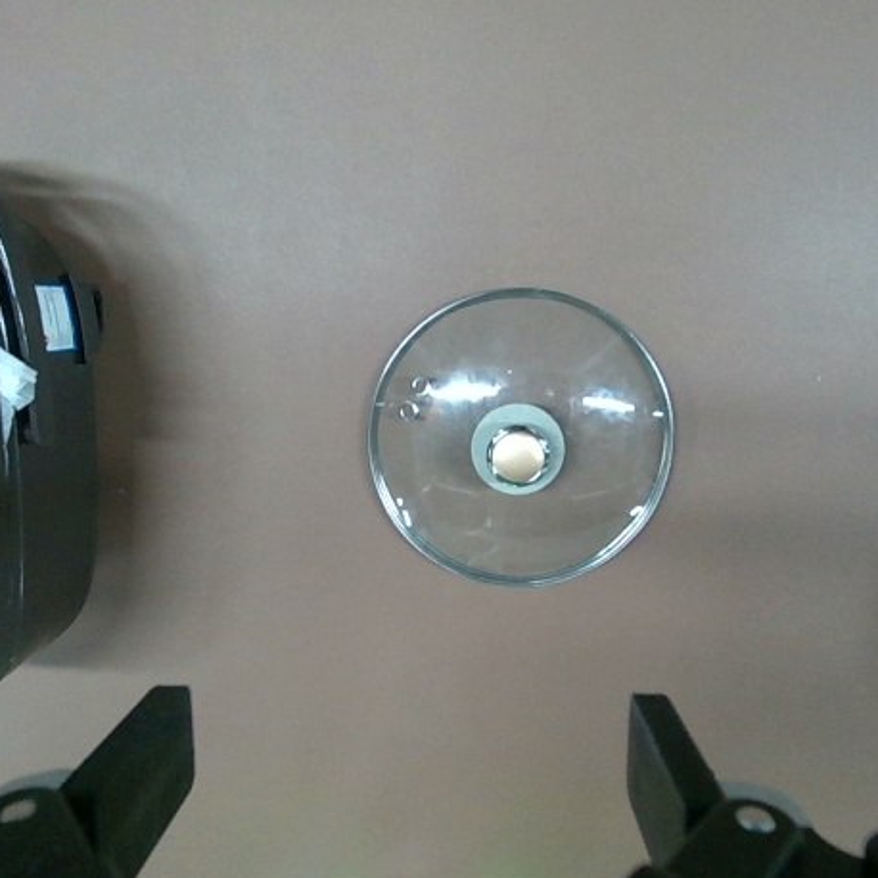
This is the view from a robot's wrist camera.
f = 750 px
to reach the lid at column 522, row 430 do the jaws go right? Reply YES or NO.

YES.

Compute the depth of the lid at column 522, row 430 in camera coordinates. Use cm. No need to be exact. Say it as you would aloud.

Fifty-five centimetres.

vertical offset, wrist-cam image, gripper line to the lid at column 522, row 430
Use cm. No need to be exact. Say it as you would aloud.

Four centimetres up.

